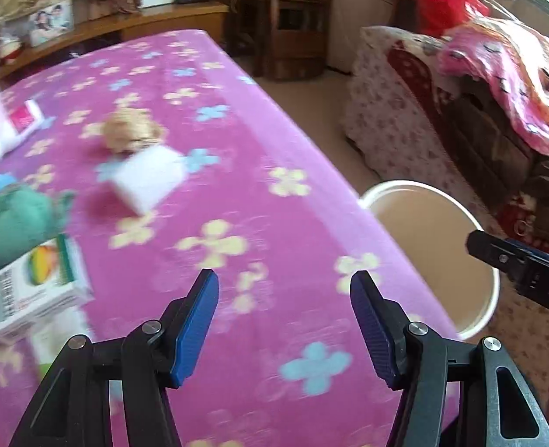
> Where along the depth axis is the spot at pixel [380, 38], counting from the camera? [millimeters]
Approx. 642mm.
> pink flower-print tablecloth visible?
Yes.
